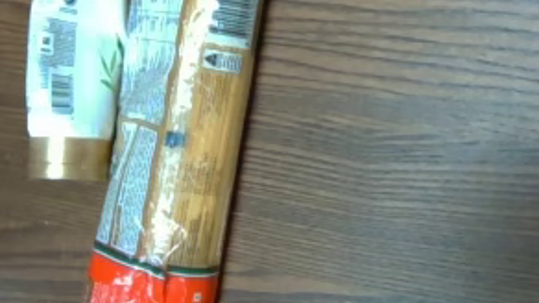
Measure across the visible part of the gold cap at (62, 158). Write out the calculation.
Actual span ≈ 4.7 cm
Opposite edges: (30, 157), (107, 160)
Span in pixels = √((107 - 30)² + (160 - 157)²) = 77 px
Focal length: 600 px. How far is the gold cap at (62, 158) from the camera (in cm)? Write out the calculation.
Depth = focal length · actual span / span in pixels = 600 · 4.7 / 77 = 36.6 cm
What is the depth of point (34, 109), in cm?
36.0
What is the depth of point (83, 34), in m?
0.367
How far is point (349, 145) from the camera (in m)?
0.340
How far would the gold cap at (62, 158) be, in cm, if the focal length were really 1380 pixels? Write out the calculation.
Depth = focal length · actual span / span in pixels = 1380 · 4.7 / 77 = 84.2 cm
